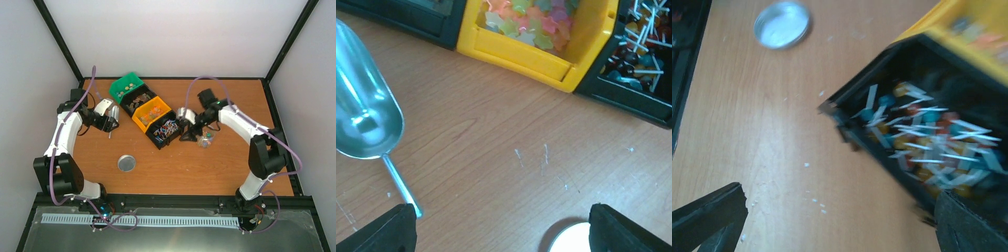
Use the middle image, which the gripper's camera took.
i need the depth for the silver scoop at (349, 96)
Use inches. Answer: around 7.7 in
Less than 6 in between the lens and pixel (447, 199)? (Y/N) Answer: N
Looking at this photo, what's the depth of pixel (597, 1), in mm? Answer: around 234 mm
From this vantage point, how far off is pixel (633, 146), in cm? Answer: around 29.0 cm
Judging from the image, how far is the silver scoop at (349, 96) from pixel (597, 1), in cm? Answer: around 23.0 cm
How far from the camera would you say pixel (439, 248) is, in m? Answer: around 0.232 m
